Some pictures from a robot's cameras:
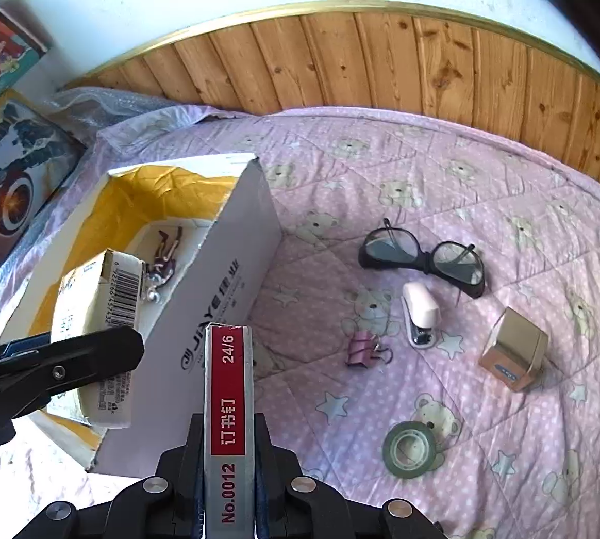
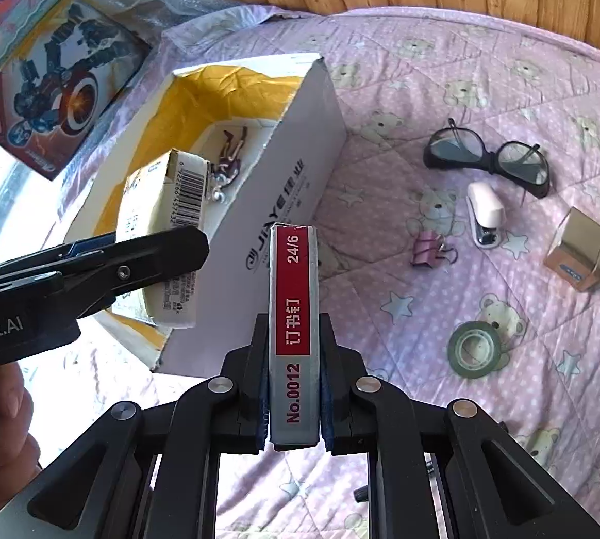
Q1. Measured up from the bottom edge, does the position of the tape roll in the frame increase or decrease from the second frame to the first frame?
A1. Decrease.

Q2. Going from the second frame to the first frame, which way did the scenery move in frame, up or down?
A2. Down.

